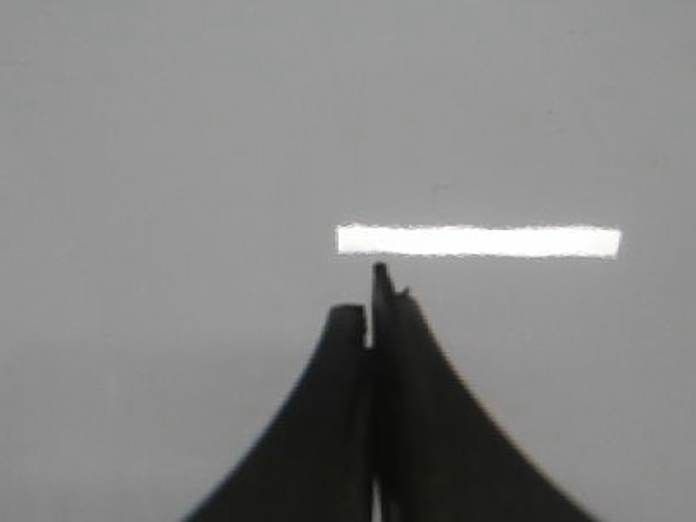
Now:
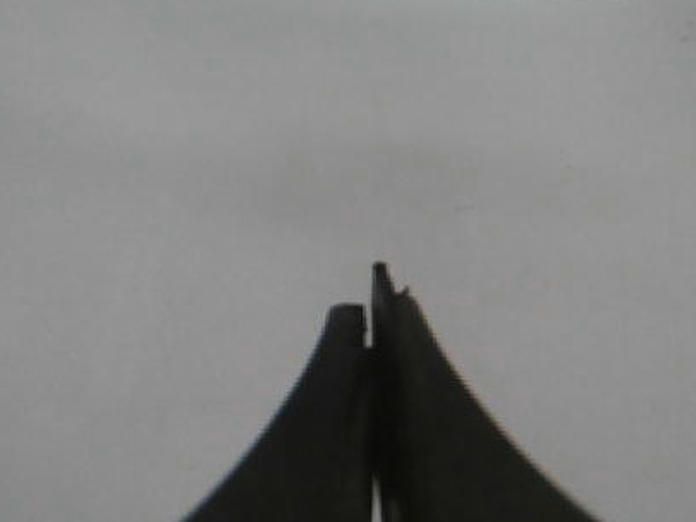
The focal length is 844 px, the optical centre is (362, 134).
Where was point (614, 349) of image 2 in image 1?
[650, 355]
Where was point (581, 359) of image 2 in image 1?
[612, 372]
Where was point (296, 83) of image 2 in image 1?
[251, 57]
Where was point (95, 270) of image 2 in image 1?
[8, 298]
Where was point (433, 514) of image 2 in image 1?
on the gripper
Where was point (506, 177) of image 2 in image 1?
[493, 147]
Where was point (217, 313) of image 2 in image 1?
[156, 344]
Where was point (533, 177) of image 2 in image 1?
[525, 145]
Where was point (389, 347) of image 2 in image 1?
on the gripper
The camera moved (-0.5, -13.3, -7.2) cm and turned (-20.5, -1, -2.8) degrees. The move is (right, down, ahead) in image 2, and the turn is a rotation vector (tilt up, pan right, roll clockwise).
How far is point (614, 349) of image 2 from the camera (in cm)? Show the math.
Match in image 1: (650, 355)
Lens distortion: small
Corrected for the turn = (650, 355) rotated by (20.5, 1, 2.8) degrees = (654, 62)
Parallax in y = 62 - 349 = -287 px
Pixels from centre = 62 - 134 = -72 px
Depth = (focal length · move down - pixels from centre · move ahead) / parallax = (844 · (-13.3) - (-72) · (-7.2)) / (-287) = (-11225.2 - 518.4) / (-287) = -11743.6 / (-287) = 40.9 cm
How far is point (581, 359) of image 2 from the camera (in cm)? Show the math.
Match in image 1: (612, 372)
Lens distortion: small
Corrected for the turn = (612, 372) rotated by (20.5, 1, 2.8) degrees = (614, 76)
Parallax in y = 76 - 359 = -283 px
Pixels from centre = 76 - 134 = -58 px
Depth = (focal length · move down - pixels from centre · move ahead) / parallax = (844 · (-13.3) - (-58) · (-7.2)) / (-283) = (-11225.2 - 417.6) / (-283) = -11642.8 / (-283) = 41.1 cm
